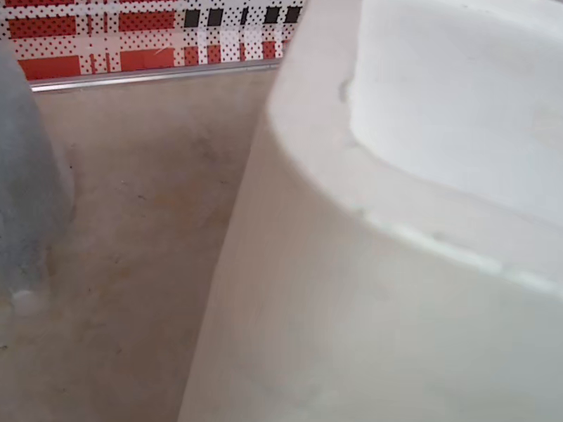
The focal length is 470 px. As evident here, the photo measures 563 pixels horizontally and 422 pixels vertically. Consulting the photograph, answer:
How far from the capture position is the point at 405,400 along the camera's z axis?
0.288ft

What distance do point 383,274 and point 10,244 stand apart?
314mm

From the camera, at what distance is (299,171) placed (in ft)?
0.233

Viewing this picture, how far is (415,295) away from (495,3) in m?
0.170

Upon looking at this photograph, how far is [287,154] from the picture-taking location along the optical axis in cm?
7.3

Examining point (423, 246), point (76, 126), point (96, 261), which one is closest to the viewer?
point (423, 246)

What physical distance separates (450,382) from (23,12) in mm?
538

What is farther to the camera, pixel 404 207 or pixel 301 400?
pixel 301 400

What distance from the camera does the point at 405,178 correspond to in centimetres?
7.6

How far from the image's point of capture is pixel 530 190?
4.82 inches

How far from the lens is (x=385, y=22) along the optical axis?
173mm

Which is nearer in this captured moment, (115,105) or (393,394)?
(393,394)

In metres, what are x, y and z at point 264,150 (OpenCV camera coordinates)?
(-0.003, -0.009, 0.078)

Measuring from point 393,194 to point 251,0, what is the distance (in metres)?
0.585

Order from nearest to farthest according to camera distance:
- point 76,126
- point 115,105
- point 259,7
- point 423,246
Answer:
point 423,246
point 76,126
point 115,105
point 259,7

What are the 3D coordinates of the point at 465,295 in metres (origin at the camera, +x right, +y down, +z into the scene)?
(0.026, 0.012, 0.072)

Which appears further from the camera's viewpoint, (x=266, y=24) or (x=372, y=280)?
(x=266, y=24)

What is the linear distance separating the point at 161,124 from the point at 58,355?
0.256m

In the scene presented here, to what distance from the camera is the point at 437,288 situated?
0.072 m

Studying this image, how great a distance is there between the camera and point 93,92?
496mm

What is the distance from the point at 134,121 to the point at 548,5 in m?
0.380

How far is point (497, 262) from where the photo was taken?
69mm

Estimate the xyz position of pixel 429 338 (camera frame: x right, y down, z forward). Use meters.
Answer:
(0.023, 0.019, 0.078)
